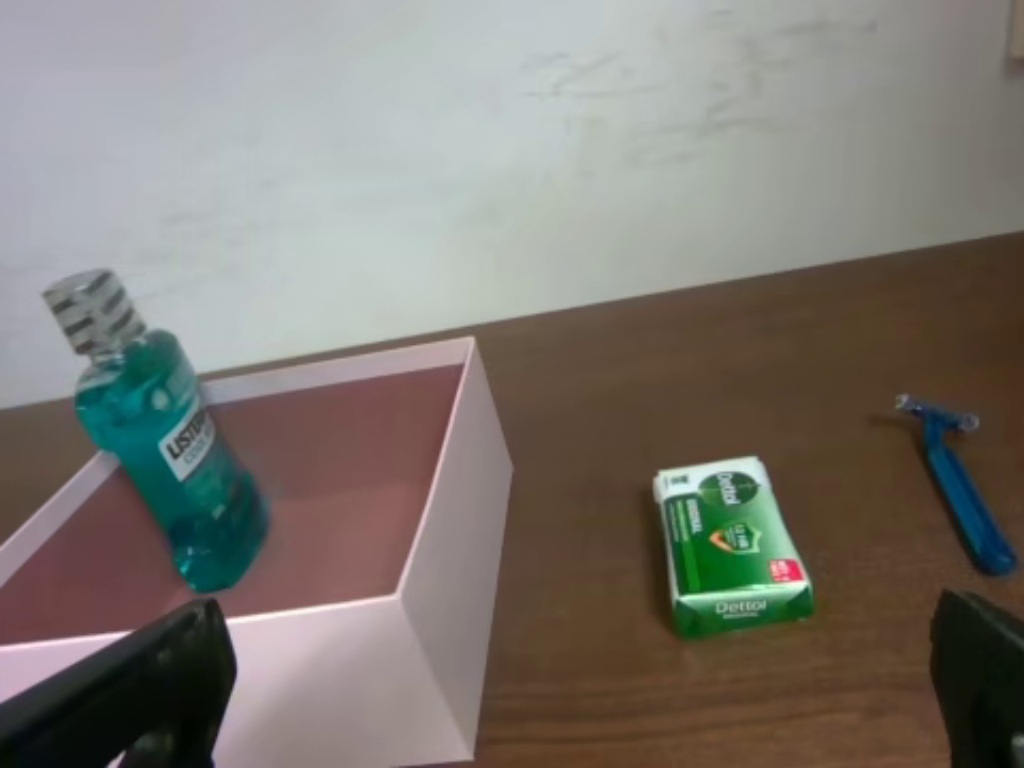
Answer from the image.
For someone opposite the camera, to bring the bottle at (139, 406) closer to the green Dettol soap bar, should I say move it to your right or left?

left

Is there more horizontal room between the green Dettol soap bar and the right edge of the photo than between it and the left edge?

no

If I poke the bottle at (139, 406) on its left side, will it slide toward the centre of the photo?

yes

Scanning the photo from top to bottom, do you reach the green Dettol soap bar after the bottle at (139, 406)?

yes

If fog creeps into the image from the bottom edge, which of the bottle at (139, 406) or the green Dettol soap bar is swallowed first?

the green Dettol soap bar

